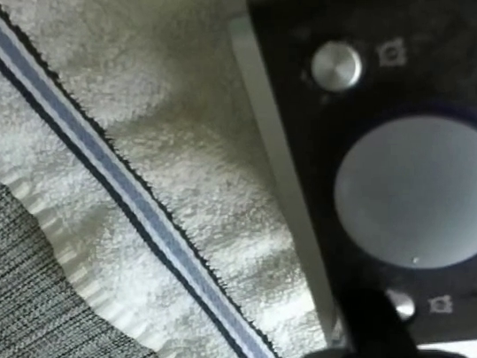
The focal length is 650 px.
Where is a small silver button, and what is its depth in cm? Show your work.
Pixel: (337, 66)
Edges: (312, 78), (359, 55)
Apparent size = sqrt((359 - 312)**2 + (78 - 55)**2) = 52 px
Actual size ~ 1.1 cm
Depth = focal length * actual size / apparent size = 650 * 1.1 / 52 = 13.8 cm
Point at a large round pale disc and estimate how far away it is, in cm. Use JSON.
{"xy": [425, 190], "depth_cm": 14.3}
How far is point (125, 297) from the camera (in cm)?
26.3
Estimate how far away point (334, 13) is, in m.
0.13
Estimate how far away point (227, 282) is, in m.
0.26
